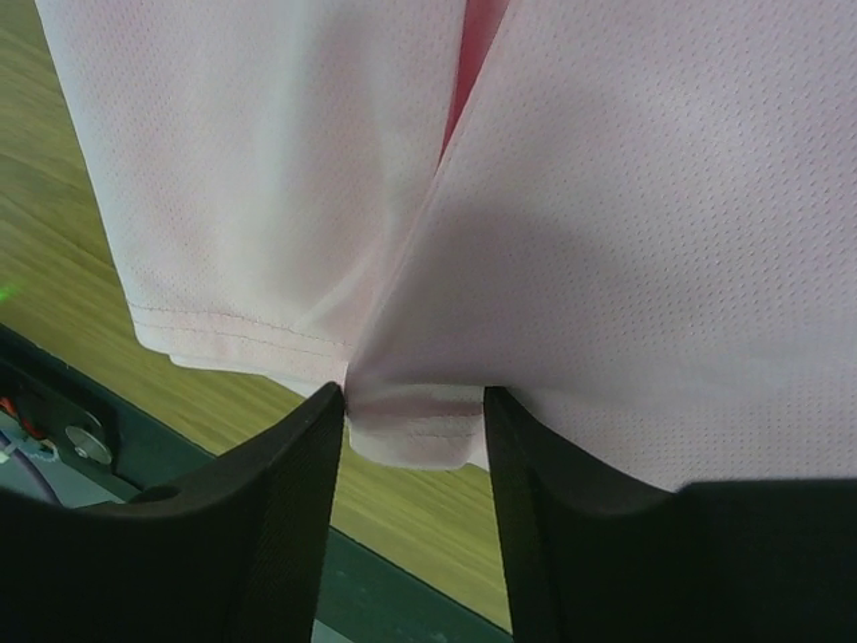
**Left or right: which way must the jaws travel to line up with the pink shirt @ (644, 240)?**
The pink shirt @ (644, 240)? right.

